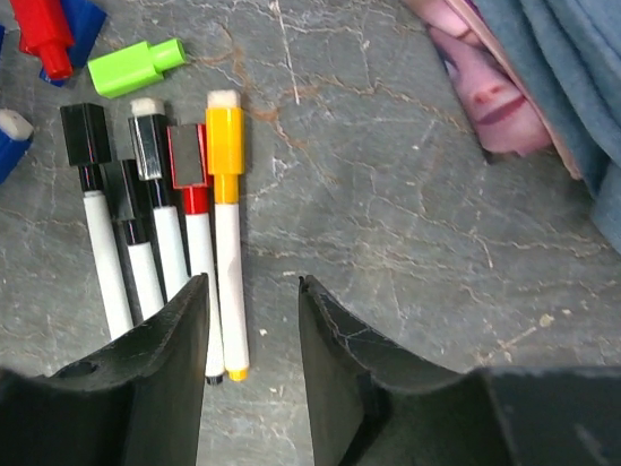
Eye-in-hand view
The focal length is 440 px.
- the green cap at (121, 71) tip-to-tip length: 3.5 cm
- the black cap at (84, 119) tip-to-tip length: 2.3 cm
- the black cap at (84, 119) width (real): 1.6 cm
